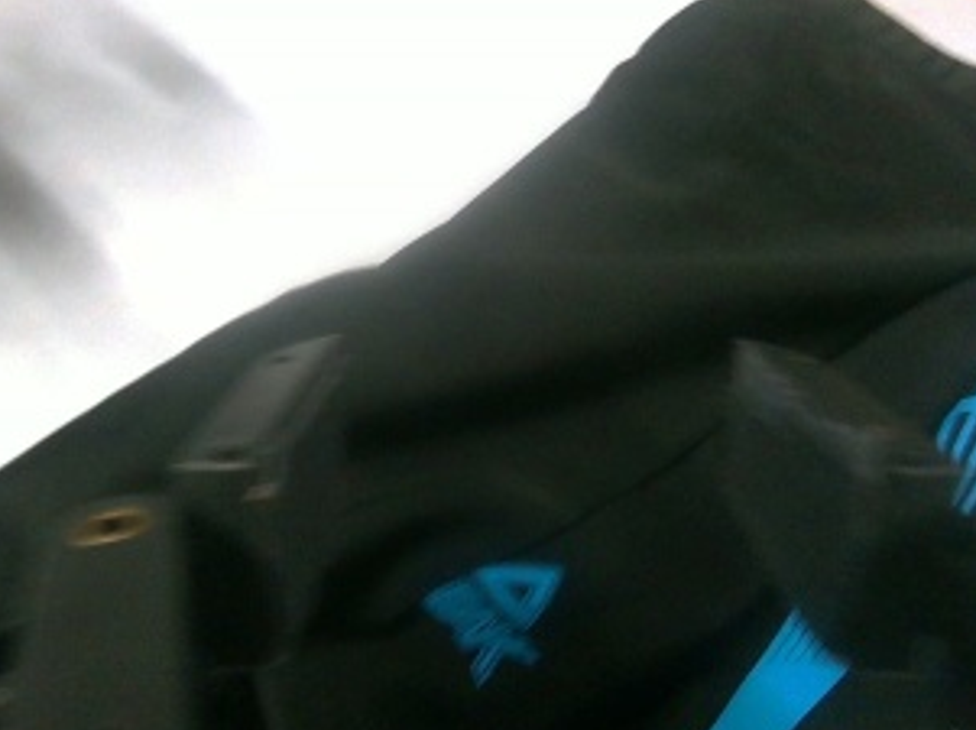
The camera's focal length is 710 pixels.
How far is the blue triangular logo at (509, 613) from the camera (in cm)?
16.8
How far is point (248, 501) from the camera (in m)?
0.07
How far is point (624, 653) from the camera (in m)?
0.16
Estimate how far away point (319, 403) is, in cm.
8.7
